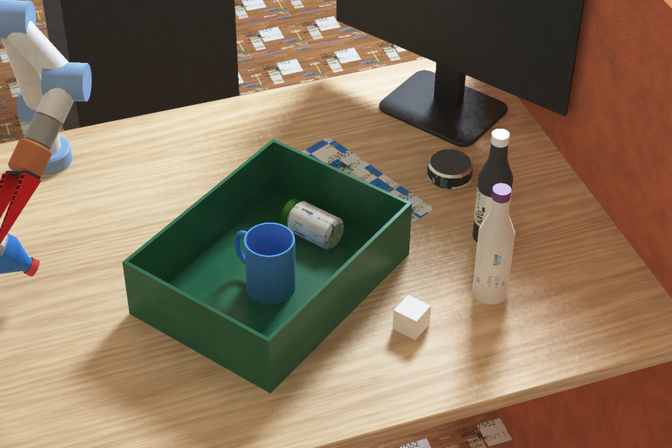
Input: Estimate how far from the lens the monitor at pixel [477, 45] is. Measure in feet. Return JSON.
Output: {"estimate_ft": 8.2}
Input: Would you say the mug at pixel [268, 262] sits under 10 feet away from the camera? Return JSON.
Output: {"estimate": true}
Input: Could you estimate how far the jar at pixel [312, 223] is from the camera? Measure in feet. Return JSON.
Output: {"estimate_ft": 7.6}
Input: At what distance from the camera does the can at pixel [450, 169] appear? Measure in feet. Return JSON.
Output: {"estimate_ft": 8.1}
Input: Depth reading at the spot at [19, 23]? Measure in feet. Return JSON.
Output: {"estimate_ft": 7.2}
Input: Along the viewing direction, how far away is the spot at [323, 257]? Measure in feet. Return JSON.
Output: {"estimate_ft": 7.7}
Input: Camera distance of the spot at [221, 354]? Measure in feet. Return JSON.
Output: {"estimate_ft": 7.0}
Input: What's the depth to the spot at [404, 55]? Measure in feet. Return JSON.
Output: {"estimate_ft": 14.3}
